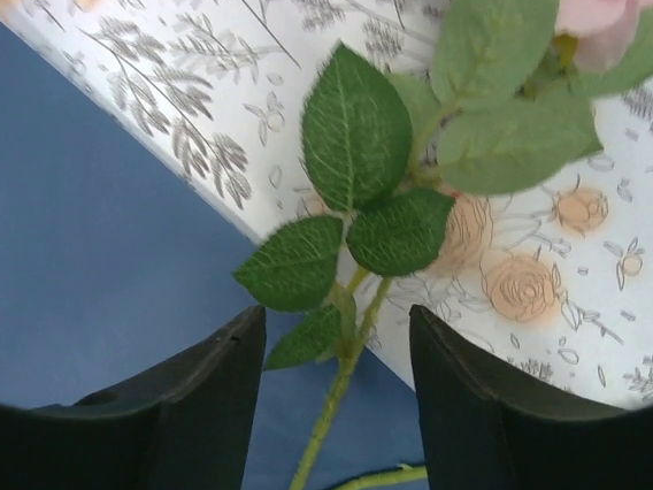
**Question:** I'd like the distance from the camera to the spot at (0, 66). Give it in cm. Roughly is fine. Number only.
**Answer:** 21

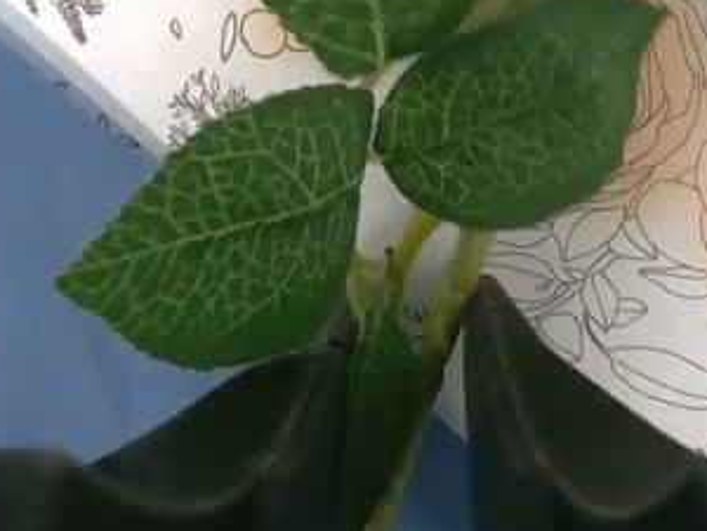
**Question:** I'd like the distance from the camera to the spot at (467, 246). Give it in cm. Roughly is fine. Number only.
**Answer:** 14

